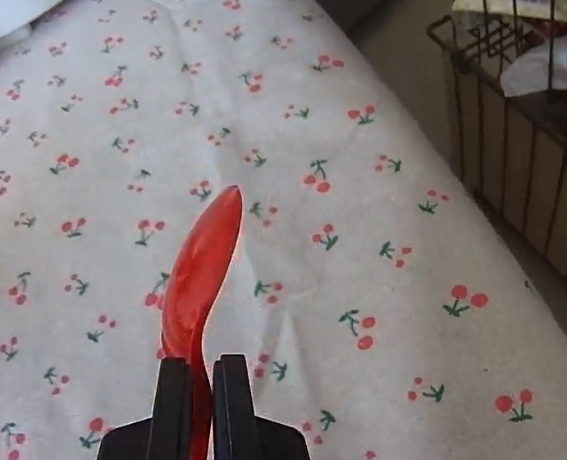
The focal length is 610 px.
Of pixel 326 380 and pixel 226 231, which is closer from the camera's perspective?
pixel 226 231

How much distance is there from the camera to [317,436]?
0.210 m

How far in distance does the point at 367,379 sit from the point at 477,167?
0.358 m

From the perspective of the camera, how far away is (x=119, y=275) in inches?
10.55

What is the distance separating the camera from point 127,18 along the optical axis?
37.8 cm

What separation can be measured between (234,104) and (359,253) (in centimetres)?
11.3

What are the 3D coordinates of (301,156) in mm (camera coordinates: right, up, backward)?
(9, 34, -284)

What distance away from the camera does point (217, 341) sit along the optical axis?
239 millimetres

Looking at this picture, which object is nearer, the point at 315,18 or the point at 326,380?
the point at 326,380

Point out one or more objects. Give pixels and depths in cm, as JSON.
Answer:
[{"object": "glossy red plastic spoon", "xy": [202, 263], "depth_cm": 11.2}]

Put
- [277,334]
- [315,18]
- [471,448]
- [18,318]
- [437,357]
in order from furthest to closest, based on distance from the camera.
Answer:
[315,18], [18,318], [277,334], [437,357], [471,448]

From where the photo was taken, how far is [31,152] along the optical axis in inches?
12.81

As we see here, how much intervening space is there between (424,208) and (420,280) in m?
0.034

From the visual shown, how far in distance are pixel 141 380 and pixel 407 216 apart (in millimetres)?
127

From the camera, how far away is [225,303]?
248mm

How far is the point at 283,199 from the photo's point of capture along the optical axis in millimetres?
273

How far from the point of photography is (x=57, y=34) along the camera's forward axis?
386 mm

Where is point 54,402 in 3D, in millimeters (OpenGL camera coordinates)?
(-94, -73, -238)
